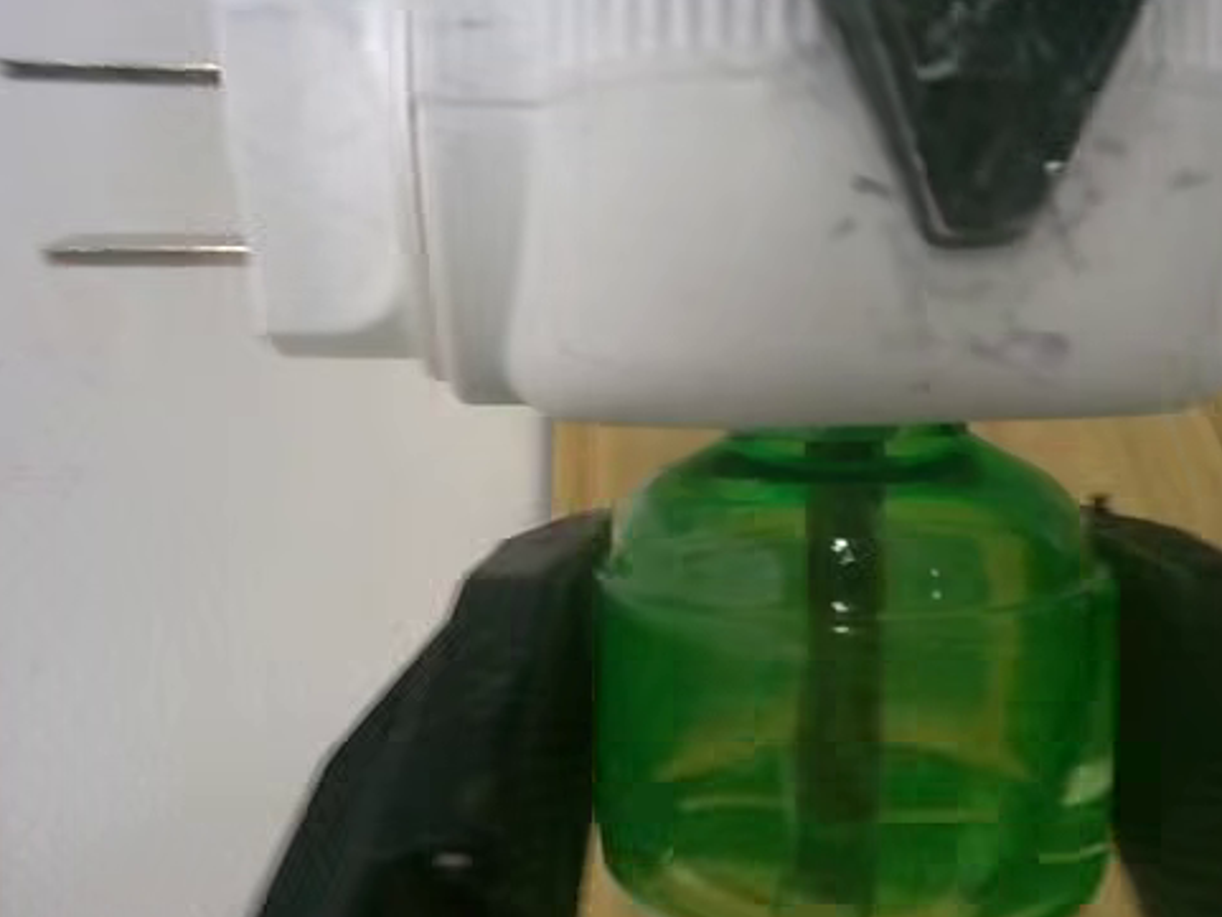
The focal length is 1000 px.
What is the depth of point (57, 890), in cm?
19.9
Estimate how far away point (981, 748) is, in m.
0.073
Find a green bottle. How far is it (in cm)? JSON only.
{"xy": [859, 666], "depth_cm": 6.9}
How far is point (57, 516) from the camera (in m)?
0.222
